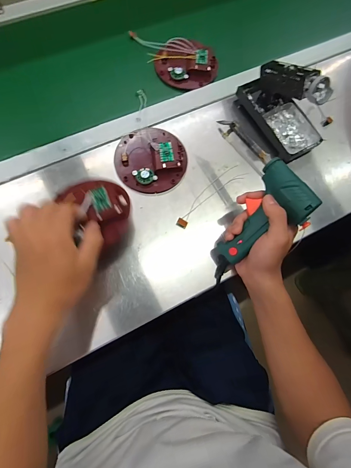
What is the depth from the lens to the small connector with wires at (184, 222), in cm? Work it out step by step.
Edges: (235, 165), (185, 228)
Real span across the view ≈ 13.4 cm
Span in pixels = √((235 - 185)² + (228 - 165)²) = 80 px
Focal length ≈ 260 px
Distance from the camera = focal length × real span / span in pixels = 260 × 13.4 / 80 = 43.5 cm
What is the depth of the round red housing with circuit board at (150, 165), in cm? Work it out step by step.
Edges: (113, 160), (187, 160)
Real span across the view ≈ 12.3 cm
Span in pixels = 187 - 113 = 74 px
Distance from the camera = focal length × real span / span in pixels = 260 × 12.3 / 74 = 43.2 cm
